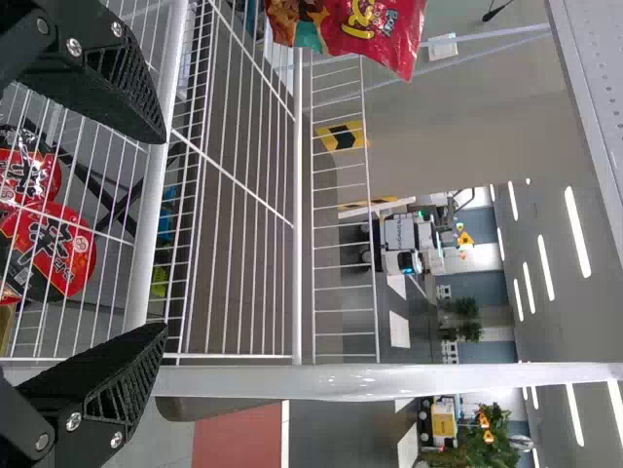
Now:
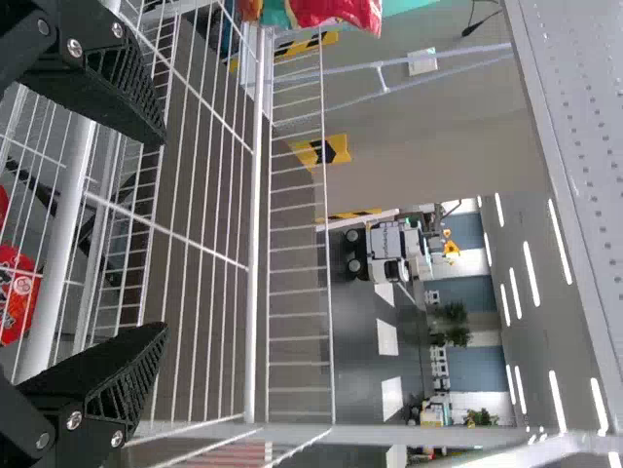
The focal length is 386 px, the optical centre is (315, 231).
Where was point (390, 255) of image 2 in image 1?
[404, 247]
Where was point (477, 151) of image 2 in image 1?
[496, 137]
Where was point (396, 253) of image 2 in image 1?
[410, 245]
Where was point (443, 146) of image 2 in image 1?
[462, 132]
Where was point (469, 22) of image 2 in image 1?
[490, 7]
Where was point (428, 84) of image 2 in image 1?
[448, 70]
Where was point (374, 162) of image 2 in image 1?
[392, 148]
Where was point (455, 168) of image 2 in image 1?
[473, 154]
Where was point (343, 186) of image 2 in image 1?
[360, 173]
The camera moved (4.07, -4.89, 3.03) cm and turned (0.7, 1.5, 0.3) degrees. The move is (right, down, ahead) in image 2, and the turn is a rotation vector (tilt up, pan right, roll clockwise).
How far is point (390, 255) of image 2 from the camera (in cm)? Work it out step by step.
Same point in image 1: (404, 247)
Lens distortion: small
Corrected for the turn = (404, 247) rotated by (-0.7, -1.5, -0.3) degrees = (394, 251)
Shift in x = 394 - 390 = 4 px, too small to triangulate
Estimated depth ≈ 436.4 cm
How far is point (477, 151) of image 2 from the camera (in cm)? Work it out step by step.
Same point in image 1: (496, 137)
Lens distortion: small
Corrected for the turn = (496, 137) rotated by (-0.7, -1.5, -0.3) degrees = (483, 142)
Shift in y = 142 - 151 = -9 px, too small to triangulate
Estimated depth ≈ 170.5 cm
